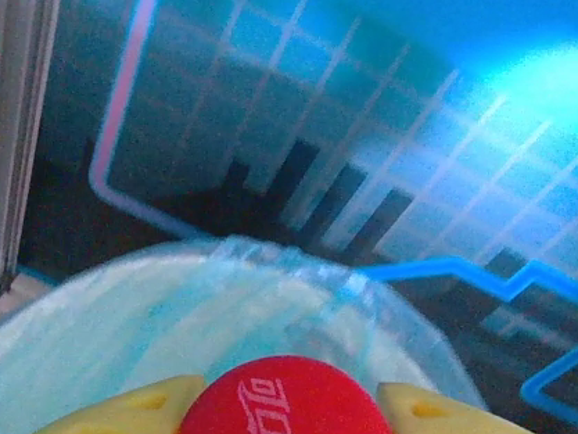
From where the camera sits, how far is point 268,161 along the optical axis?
438 millimetres

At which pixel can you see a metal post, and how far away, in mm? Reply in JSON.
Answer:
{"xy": [13, 92], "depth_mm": 404}

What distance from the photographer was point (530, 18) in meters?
0.335

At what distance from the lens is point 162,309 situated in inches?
11.37

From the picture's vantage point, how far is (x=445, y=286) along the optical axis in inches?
19.13

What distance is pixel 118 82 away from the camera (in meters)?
0.416

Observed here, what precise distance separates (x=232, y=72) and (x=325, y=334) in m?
0.202

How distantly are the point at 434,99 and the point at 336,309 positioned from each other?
0.172 m

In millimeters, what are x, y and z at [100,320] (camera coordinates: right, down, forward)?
(-93, 51, 263)

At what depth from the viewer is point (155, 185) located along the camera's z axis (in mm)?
475

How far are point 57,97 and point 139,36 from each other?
9.9cm

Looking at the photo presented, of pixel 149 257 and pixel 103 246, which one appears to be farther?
pixel 103 246

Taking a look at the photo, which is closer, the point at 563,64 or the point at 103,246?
the point at 563,64

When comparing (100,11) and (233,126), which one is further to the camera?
(233,126)

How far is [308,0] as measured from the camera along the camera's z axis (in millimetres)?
352

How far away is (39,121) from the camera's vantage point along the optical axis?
452 millimetres

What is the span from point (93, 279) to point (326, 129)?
0.220 meters

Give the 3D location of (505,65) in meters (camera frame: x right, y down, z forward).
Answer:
(0.142, -0.099, 0.355)
